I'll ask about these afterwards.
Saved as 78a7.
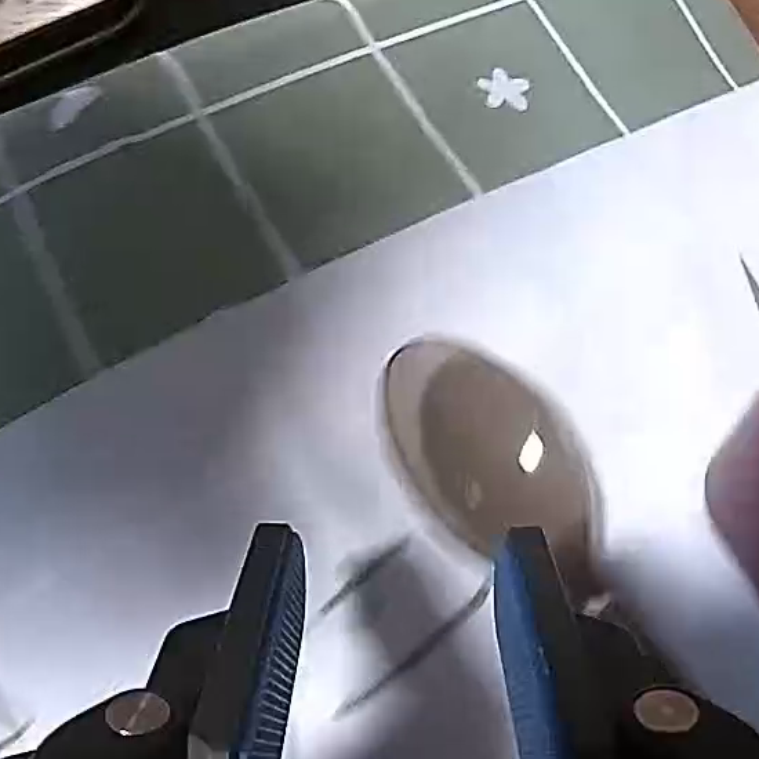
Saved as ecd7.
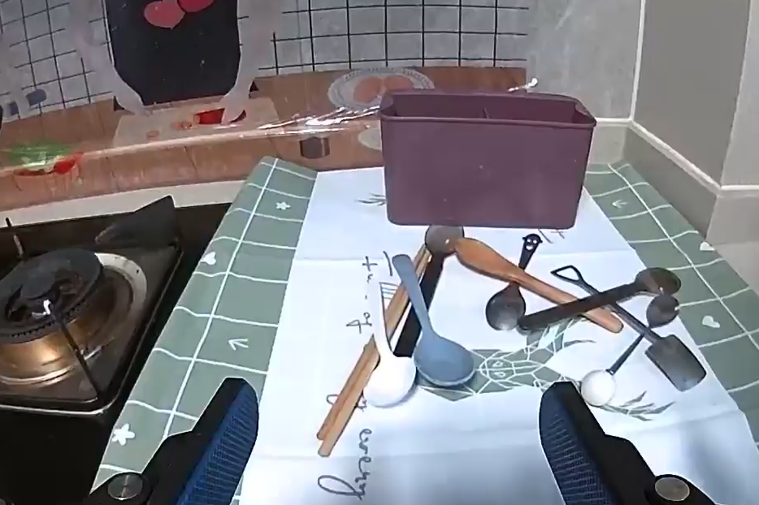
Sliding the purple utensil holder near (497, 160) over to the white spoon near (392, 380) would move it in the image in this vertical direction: down.
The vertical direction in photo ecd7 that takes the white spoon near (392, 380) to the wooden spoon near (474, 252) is up.
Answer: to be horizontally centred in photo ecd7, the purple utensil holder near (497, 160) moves left.
